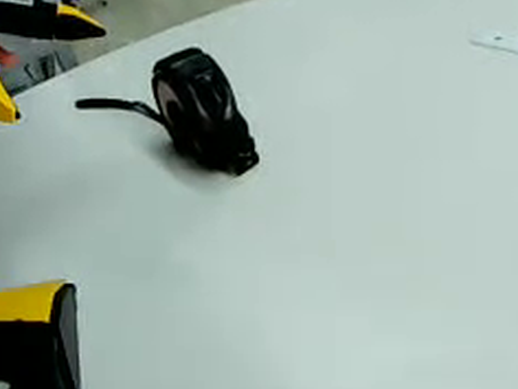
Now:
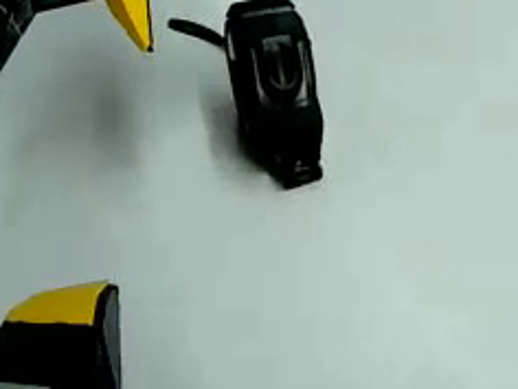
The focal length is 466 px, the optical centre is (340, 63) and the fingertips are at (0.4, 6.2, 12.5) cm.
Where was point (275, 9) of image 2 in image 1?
[194, 56]
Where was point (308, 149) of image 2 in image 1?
[246, 142]
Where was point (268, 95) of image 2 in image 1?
[209, 113]
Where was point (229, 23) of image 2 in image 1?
[158, 76]
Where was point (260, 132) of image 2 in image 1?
[208, 144]
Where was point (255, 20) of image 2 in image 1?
[182, 66]
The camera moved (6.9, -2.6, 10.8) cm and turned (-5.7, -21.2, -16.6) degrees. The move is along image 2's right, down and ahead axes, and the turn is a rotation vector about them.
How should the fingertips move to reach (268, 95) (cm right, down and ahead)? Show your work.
In image 1: (209, 113)
Lens distortion: small
With the camera's turn undone = (209, 113) rotated by (5.7, 21.2, 16.6) degrees = (381, 52)
Shift in x = 381 - 268 = 113 px
Pixels from centre = 381 - 340 = 41 px
Depth = (focal length * move right - pixels from centre * move ahead) / shift = (466 * 6.9 - 41 * 10.8) / 113 = (3215.4 - 442.8) / 113 = 2772.6 / 113 = 24.5 cm
Right of the camera = (x - centre x) * depth / focal length = (268 - 340) * 24.5 / 466 = -3.8 cm
Down from the camera = (y - centre y) * depth / focal length = (95 - 63) * 24.5 / 466 = 1.7 cm
Offset = (right, down, depth) - fingertips = (-3.8, 1.7, 24.5) - (0.4, 6.2, 12.5) = (-4.2, -4.5, 12.0) cm
Between the fingers? no
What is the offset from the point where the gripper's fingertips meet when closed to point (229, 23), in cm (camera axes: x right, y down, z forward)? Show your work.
In image 1: (158, 76)
Lens distortion: small
With the camera's turn undone = (158, 76) rotated by (5.7, 21.2, 16.6) degrees = (346, 5)
Shift in x = 346 - 229 = 117 px
Pixels from centre = 346 - 340 = 6 px
Depth = (focal length * move right - pixels from centre * move ahead) / shift = (466 * 6.9 - 6 * 10.8) / 117 = (3215.4 - 64.8) / 117 = 3150.6 / 117 = 26.9 cm
Right of the camera: about -6.6 cm
Down from the camera: about -2.4 cm
Offset = (right, down, depth) - fingertips = (-6.6, -2.4, 26.9) - (0.4, 6.2, 12.5) = (-7.0, -8.6, 14.4) cm
Between the fingers? no
